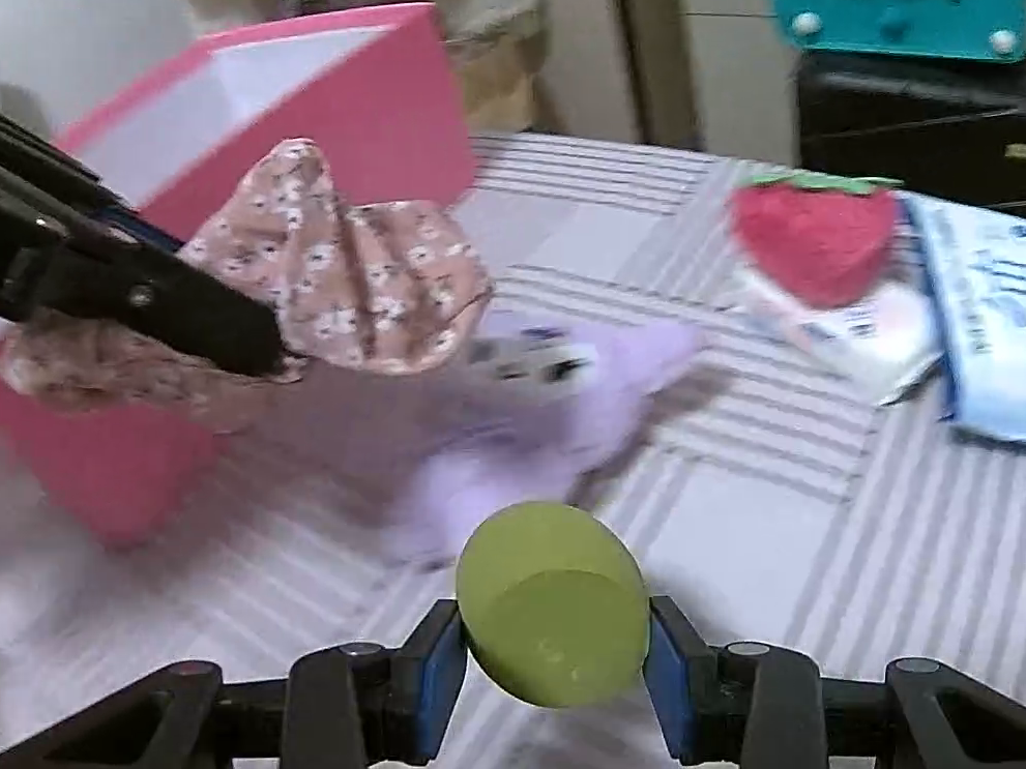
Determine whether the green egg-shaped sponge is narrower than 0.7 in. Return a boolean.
false

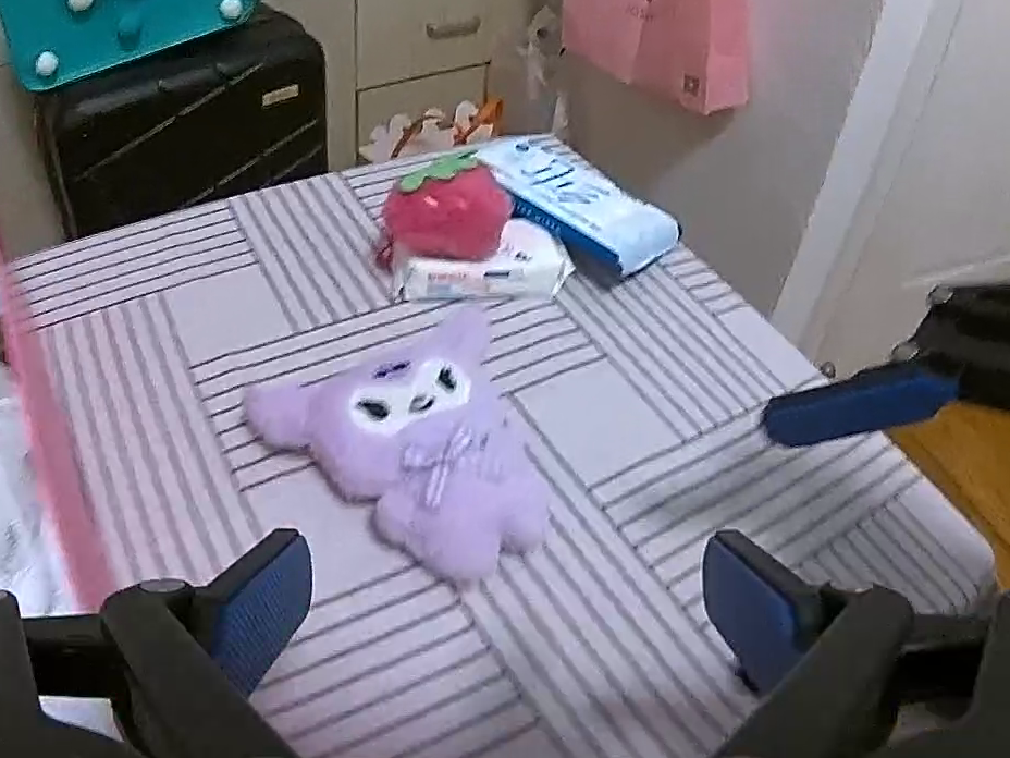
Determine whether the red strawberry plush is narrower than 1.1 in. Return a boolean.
false

